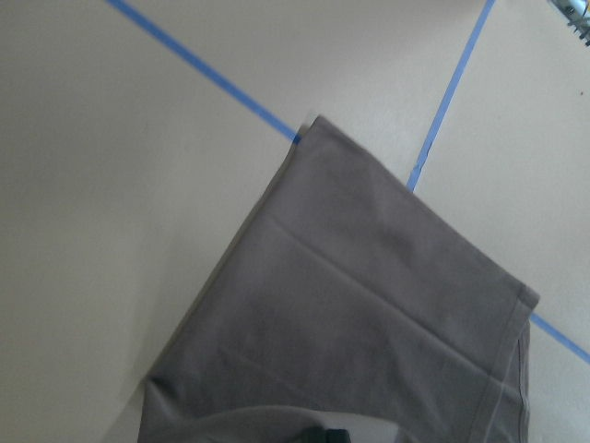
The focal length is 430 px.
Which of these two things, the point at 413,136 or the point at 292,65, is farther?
the point at 413,136

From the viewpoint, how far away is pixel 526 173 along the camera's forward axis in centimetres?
51.3

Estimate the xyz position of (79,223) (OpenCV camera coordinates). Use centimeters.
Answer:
(-15.5, 0.0, 30.8)

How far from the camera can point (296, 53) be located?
40.4 centimetres

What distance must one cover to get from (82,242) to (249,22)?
240 mm

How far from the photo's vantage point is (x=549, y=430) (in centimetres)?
46.4

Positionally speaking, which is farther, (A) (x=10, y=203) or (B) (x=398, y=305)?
(B) (x=398, y=305)

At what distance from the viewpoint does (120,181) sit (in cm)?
32.3

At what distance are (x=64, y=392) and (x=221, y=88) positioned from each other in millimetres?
260

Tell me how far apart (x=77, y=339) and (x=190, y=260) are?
94 mm

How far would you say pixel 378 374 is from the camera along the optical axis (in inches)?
15.24

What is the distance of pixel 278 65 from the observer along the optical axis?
39.5cm

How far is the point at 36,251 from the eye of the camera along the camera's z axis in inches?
11.57

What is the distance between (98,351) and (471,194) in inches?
15.40

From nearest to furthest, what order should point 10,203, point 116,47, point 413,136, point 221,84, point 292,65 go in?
1. point 10,203
2. point 116,47
3. point 221,84
4. point 292,65
5. point 413,136

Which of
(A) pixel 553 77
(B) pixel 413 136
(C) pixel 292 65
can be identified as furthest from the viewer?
(A) pixel 553 77

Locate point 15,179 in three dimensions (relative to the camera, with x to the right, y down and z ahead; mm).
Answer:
(-194, -31, 295)

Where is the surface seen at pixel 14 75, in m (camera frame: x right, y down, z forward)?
(-0.201, -0.106, 0.304)

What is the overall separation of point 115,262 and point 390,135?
284 millimetres

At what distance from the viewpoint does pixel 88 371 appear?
11.62 inches

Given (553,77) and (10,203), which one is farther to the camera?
(553,77)

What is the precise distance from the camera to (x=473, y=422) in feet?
1.383

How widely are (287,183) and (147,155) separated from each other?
0.389 ft
